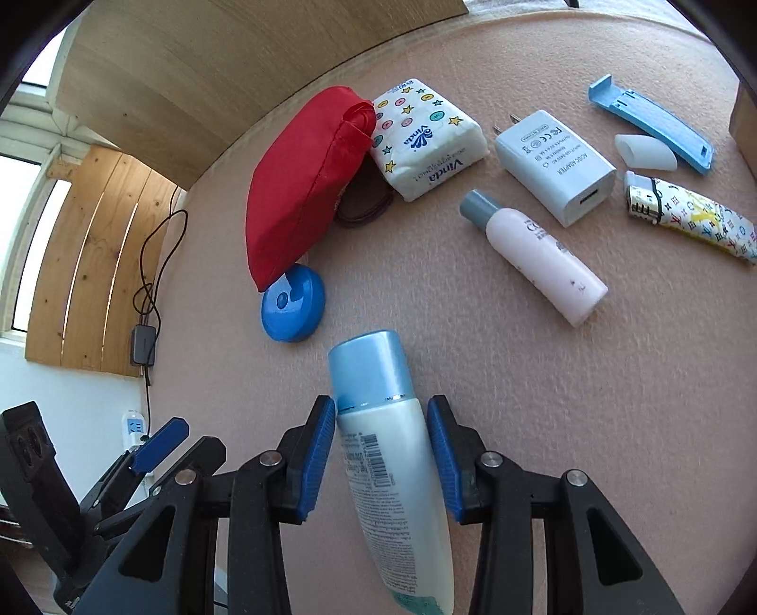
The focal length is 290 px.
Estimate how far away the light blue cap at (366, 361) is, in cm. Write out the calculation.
True size ≈ 2.8 cm
Edge pixels: (360, 335), (376, 405)
Apparent size = √((376 − 360)² + (405 − 335)²) = 72 px
Depth = focal length × true size ÷ apparent size = 290 × 2.8 ÷ 72 = 11.3 cm
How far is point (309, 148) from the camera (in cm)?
12.7
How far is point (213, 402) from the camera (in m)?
0.235
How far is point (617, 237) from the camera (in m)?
0.089
